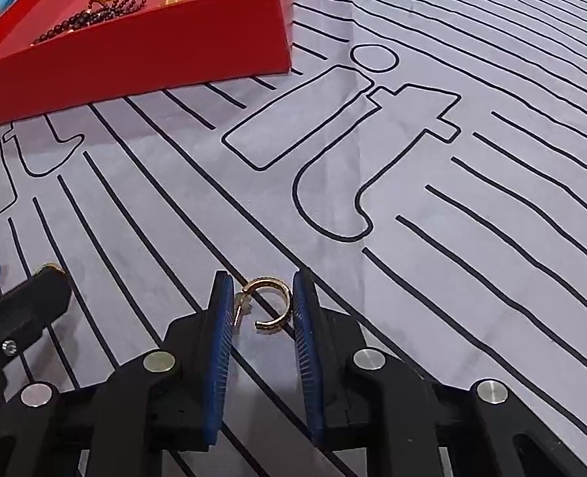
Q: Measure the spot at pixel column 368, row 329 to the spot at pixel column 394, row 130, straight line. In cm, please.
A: 9 cm
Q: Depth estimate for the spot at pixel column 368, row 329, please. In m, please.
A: 0.12 m
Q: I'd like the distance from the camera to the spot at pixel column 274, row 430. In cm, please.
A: 11 cm
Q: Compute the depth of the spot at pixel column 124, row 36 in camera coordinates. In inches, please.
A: 7 in
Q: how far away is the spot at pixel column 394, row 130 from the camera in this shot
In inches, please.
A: 6 in
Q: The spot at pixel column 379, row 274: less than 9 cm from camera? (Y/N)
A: N
